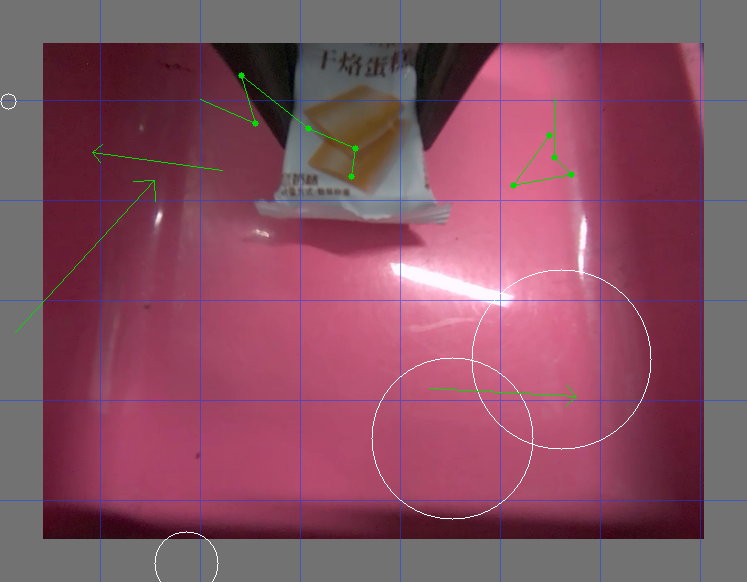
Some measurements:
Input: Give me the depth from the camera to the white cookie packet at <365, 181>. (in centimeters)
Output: About 7.6 cm
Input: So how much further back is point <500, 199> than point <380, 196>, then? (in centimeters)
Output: About 2.3 cm
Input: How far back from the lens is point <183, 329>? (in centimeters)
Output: About 8.1 cm
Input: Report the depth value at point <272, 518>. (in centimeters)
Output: About 7.4 cm
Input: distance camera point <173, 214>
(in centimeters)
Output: About 8.5 cm
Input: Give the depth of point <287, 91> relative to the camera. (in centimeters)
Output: About 7.5 cm
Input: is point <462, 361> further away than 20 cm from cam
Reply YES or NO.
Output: NO
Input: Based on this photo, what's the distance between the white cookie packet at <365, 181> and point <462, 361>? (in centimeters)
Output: About 5.8 cm
